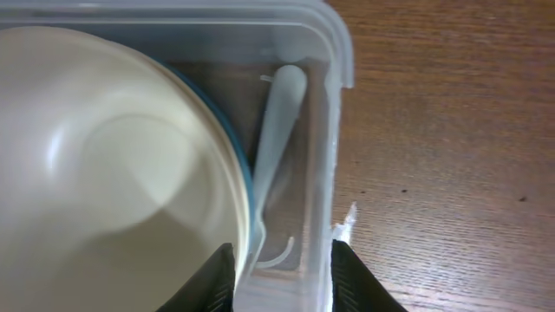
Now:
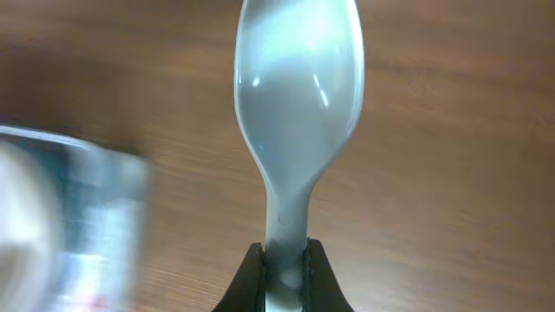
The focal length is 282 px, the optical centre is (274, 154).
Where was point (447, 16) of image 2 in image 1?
out of view
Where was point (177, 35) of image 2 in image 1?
out of view
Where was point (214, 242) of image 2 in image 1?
[422, 178]
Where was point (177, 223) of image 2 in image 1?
[363, 158]
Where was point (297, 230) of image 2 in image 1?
moved
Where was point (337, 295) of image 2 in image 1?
on the gripper
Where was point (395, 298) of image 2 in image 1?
out of view
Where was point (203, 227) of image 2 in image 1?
[404, 160]
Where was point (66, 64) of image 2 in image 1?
out of view
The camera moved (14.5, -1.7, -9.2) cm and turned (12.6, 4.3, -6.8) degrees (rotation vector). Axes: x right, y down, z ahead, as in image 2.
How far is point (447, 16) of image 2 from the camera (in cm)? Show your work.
Match in image 1: out of view, so can't triangulate
Depth by eye ≈ 28.2 cm
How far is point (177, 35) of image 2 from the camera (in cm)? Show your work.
Match in image 1: out of view, so can't triangulate
Depth by eye ≈ 29.9 cm
